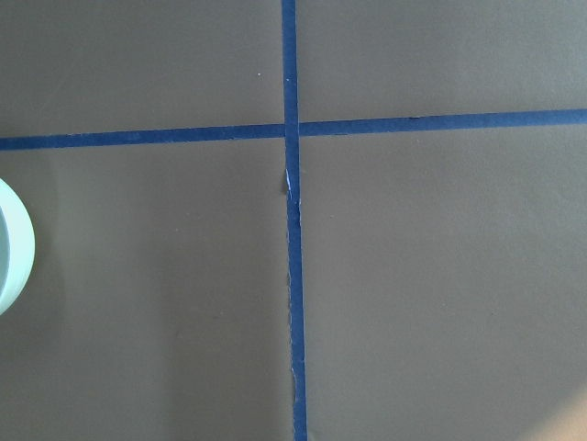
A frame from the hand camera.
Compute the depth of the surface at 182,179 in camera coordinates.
12.7 inches.
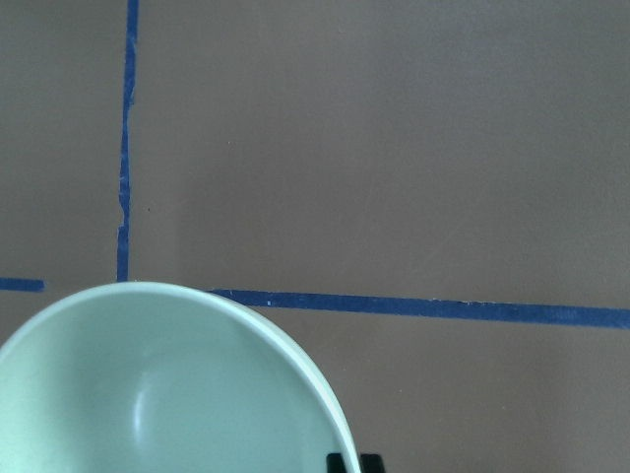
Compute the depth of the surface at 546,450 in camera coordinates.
9.5 inches.
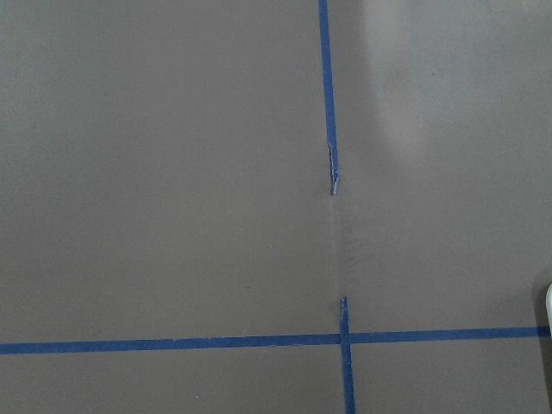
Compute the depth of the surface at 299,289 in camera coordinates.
15.9 inches.
